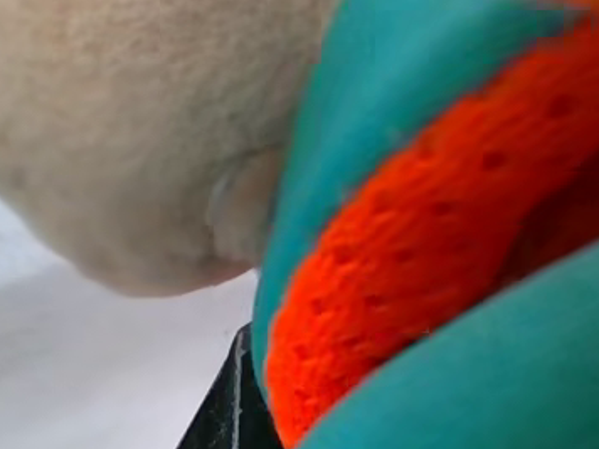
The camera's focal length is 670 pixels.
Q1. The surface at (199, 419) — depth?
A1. Around 7.6 centimetres.

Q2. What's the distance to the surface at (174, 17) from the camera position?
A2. Roughly 6.2 centimetres from the viewpoint.

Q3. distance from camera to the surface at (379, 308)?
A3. About 5.8 centimetres.

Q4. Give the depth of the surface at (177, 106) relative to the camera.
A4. Roughly 6.3 centimetres.

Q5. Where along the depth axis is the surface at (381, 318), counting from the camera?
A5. Around 5.8 centimetres.

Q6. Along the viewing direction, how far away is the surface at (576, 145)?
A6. Looks like 5.4 centimetres.

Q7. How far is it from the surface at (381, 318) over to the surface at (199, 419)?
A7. Looks like 3.0 centimetres.

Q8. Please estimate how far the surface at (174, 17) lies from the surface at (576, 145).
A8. 3.7 centimetres or so.

